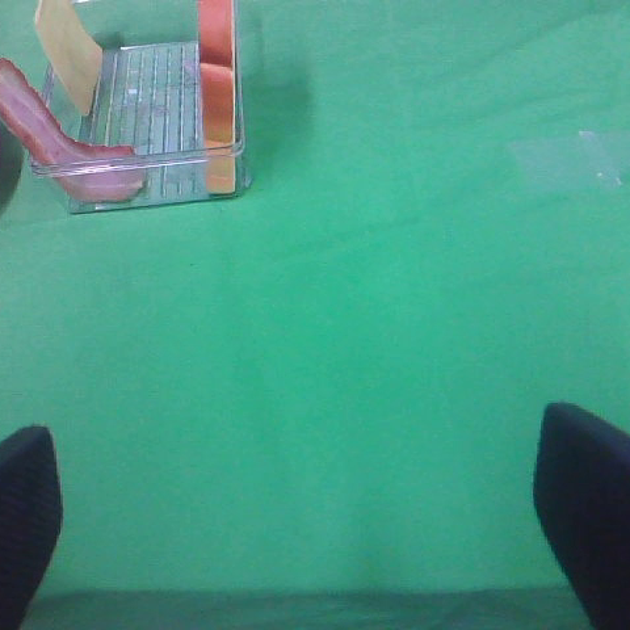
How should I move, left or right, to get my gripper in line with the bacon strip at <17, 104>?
left
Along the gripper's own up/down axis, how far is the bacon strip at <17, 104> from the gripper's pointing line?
up by 3.6 cm
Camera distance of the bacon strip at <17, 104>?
approximately 38.9 cm
